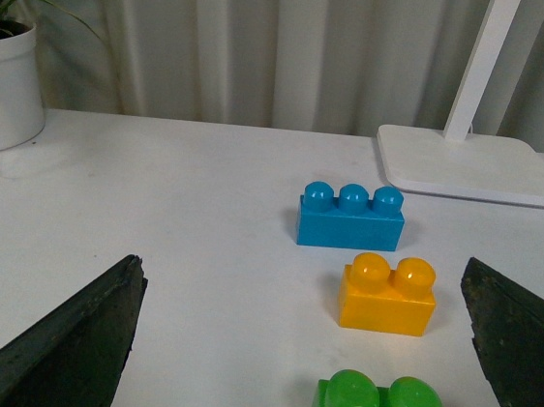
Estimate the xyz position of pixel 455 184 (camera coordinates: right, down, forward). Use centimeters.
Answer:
(21.3, -2.3, 45.2)

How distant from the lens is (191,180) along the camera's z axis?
45.6 cm

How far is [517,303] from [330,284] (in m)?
0.257

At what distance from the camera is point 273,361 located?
27.1cm

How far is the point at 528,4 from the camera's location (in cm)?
52.0

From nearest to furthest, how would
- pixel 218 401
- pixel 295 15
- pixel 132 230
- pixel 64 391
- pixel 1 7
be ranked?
pixel 64 391 < pixel 218 401 < pixel 132 230 < pixel 1 7 < pixel 295 15

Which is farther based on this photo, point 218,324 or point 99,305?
point 218,324

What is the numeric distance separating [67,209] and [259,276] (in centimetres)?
22.0

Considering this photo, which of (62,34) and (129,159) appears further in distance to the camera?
(62,34)

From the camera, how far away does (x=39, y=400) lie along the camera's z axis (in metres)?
0.061

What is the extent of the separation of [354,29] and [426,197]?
0.291 metres

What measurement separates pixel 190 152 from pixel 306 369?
13.08 inches

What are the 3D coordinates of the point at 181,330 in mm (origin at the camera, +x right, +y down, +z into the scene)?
(-68, 95, 288)

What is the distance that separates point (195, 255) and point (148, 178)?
14.7cm

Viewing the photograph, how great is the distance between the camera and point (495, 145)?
54.3cm

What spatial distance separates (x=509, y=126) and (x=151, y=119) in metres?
0.586

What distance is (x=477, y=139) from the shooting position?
1.821 feet

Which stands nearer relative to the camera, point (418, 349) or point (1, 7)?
point (418, 349)

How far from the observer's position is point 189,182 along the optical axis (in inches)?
17.78

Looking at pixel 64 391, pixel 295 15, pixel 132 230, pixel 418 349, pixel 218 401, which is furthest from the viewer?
pixel 295 15

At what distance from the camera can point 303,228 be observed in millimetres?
359

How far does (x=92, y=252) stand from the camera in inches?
13.73

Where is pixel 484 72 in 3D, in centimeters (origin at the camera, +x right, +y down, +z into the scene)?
(27.3, -16.8, 49.7)
